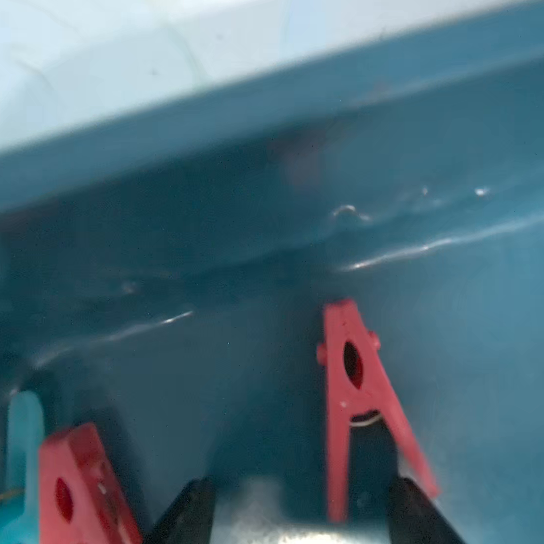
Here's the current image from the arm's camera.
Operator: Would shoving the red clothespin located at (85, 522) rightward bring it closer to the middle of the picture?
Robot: Yes.
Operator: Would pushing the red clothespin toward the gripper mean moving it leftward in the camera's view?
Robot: No.
